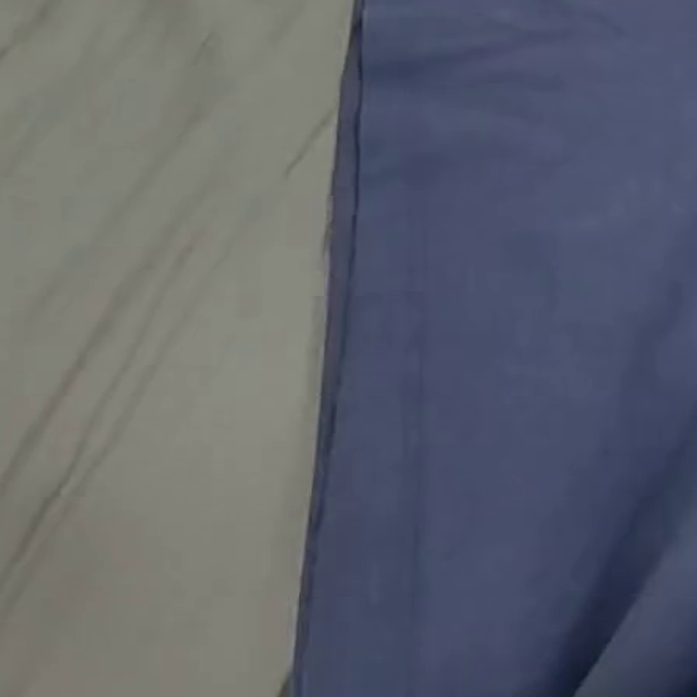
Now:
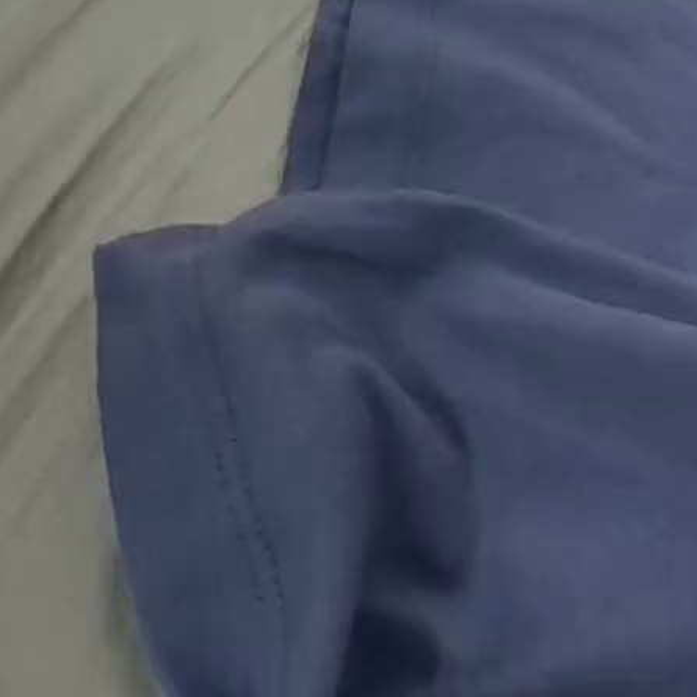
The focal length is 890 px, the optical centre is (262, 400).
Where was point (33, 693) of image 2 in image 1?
[206, 534]
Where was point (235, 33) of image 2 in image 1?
[283, 138]
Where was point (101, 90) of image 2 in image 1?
[199, 187]
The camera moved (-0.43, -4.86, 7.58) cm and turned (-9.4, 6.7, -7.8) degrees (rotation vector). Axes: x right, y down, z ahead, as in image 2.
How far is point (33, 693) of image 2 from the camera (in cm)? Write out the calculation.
Match in image 1: (206, 534)
Lens distortion: too large to triangulate
Depth ≈ 12.3 cm
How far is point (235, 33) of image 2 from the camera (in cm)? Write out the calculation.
Match in image 1: (283, 138)
Lens distortion: too large to triangulate
Depth ≈ 18.8 cm
